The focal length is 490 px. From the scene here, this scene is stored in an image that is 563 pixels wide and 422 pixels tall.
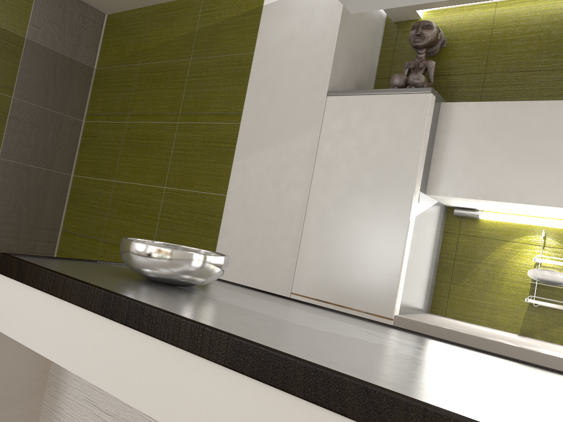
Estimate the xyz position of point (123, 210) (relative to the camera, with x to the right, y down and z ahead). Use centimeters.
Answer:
(-105, -1, 323)

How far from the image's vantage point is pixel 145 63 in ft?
11.0

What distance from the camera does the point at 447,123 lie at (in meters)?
2.20

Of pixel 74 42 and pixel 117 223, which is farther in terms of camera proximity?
pixel 74 42

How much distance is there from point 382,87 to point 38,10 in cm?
238

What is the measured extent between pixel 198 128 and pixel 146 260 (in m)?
1.77

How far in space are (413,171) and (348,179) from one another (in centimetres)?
32

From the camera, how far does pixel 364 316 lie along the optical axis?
214cm

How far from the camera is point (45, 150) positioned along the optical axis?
3457mm

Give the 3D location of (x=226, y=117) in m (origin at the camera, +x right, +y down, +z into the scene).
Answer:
(-0.32, -0.54, 2.81)

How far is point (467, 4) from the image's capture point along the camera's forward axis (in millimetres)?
2488

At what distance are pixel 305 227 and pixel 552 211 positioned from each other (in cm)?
107

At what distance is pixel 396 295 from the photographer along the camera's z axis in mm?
2073

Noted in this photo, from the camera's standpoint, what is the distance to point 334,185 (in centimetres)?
234

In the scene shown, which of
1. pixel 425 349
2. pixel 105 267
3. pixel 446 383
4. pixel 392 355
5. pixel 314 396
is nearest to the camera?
pixel 314 396

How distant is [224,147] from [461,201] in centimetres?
132

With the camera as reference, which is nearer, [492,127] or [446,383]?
[446,383]

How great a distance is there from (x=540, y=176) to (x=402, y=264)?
65 centimetres

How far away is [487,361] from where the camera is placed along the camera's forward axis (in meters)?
1.08

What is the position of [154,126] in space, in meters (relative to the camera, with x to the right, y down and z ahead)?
(-0.83, -0.55, 3.18)

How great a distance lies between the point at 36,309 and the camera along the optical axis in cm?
119

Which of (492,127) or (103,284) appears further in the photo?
(492,127)

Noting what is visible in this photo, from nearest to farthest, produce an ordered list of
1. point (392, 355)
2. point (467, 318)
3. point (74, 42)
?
1. point (392, 355)
2. point (467, 318)
3. point (74, 42)
